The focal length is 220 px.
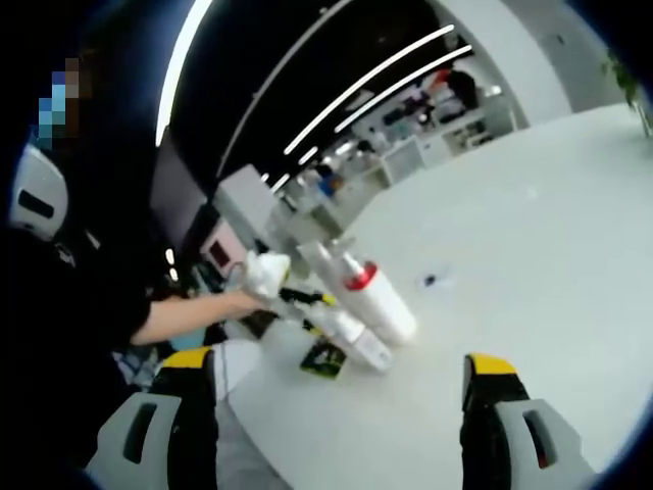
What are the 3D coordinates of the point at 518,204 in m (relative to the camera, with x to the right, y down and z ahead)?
(0.355, -0.102, 0.312)

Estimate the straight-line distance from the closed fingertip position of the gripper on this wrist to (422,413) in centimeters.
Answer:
14.5

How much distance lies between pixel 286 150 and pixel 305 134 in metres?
0.632

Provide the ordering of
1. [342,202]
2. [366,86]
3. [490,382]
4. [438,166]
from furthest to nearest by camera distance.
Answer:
1. [366,86]
2. [342,202]
3. [438,166]
4. [490,382]

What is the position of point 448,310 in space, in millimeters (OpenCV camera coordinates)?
(153, 77, 272)

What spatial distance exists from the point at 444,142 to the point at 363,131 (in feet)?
9.068

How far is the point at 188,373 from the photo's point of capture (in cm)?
7.2

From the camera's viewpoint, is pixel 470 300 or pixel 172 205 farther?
pixel 172 205

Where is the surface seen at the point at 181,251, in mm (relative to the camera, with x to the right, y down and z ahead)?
(-800, -23, 882)

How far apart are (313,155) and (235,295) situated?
489.3cm

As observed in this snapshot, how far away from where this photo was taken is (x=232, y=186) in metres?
4.059

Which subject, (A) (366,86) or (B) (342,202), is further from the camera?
(A) (366,86)

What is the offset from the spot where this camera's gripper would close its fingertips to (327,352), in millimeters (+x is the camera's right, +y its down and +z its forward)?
(-34, 119, 237)

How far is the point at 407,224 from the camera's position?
60.3cm

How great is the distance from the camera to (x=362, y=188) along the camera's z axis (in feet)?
8.678

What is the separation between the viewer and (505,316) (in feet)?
0.642

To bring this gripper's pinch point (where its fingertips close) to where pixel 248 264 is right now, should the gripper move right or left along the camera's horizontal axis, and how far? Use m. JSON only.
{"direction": "left", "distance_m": 0.151}

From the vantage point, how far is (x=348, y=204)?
9.439 ft

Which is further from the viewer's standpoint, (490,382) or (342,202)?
(342,202)

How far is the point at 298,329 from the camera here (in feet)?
1.703

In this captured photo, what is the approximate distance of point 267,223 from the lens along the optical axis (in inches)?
167.69

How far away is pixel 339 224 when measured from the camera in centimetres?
317.1

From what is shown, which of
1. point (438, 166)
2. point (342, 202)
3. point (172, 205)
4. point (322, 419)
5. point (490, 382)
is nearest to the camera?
point (490, 382)

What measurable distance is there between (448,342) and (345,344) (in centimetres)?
13.1

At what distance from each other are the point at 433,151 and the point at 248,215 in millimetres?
3617

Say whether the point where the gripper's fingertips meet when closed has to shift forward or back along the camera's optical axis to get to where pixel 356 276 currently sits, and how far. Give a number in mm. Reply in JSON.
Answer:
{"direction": "forward", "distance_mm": 116}

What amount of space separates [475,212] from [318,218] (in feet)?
11.295
